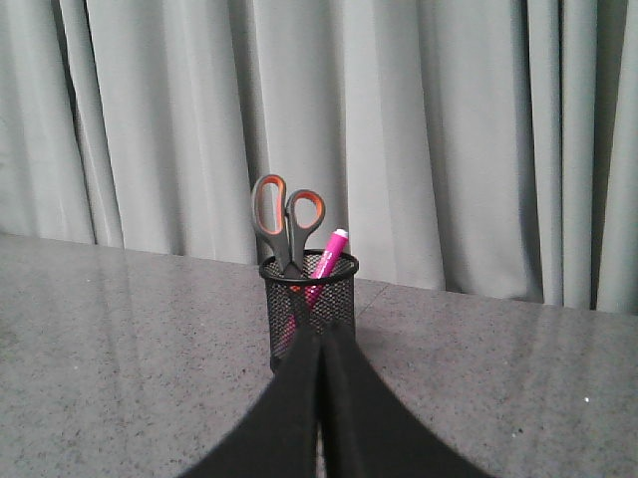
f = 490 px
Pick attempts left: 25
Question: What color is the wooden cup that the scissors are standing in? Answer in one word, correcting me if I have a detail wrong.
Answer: Mesh

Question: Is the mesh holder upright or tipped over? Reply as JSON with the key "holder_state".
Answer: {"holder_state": "upright"}

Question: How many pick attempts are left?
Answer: 25 attempts left

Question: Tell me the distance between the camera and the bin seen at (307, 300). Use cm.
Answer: 41.7

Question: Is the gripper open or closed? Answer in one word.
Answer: Closed

